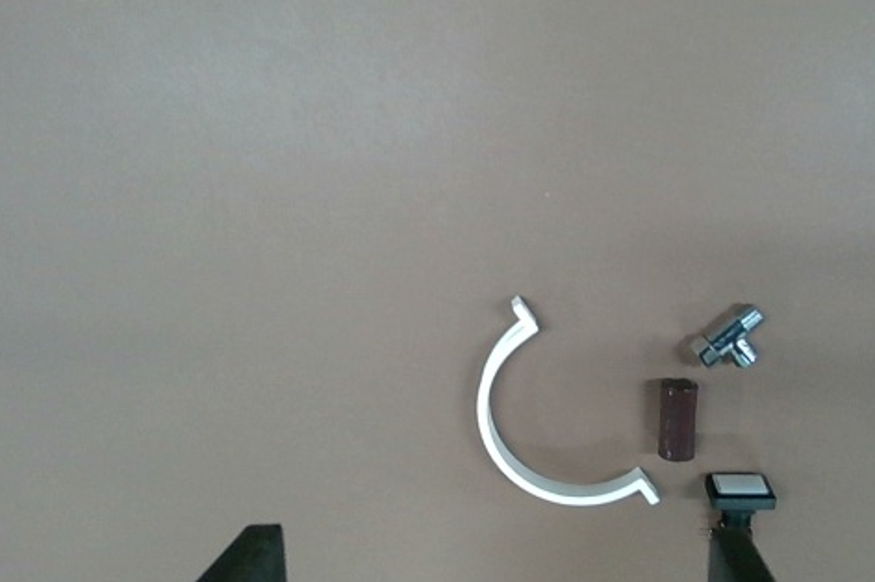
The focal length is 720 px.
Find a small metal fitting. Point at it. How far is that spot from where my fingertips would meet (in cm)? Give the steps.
Where the fingertips would meet: pixel (496, 568), depth ~ 16.4 cm
Small metal fitting: pixel (723, 343), depth ~ 55.5 cm
Forward = object depth - fingertip depth = 55.5 - 16.4 = 39.1 cm
Right of the fingertips ~ 15.1 cm
Down from the fingertips ~ -2.6 cm
Distance = sqrt(forward**2 + right**2 + down**2) = sqrt(39.1**2 + 15.1**2 + (-2.6)**2) = 42.0 cm
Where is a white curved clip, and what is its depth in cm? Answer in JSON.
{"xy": [566, 493], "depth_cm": 58.0}
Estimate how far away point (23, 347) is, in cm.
57.3
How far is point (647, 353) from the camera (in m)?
0.576
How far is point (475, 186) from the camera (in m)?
0.550
